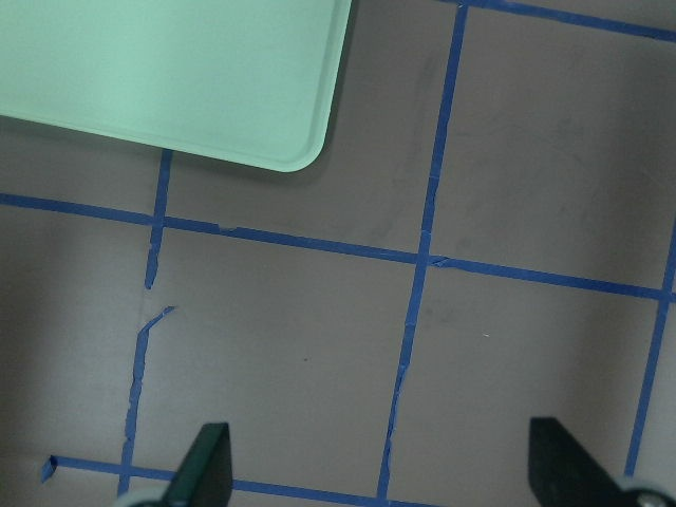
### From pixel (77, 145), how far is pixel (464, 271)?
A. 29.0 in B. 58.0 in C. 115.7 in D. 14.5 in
D

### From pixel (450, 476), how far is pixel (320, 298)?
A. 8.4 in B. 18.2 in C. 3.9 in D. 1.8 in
A

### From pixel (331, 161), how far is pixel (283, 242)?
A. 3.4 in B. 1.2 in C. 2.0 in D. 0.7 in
A

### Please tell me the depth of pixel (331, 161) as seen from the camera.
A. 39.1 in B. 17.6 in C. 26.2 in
B

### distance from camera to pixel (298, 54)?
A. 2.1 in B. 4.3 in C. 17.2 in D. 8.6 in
C

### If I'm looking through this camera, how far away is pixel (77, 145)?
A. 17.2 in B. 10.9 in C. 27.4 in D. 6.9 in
A

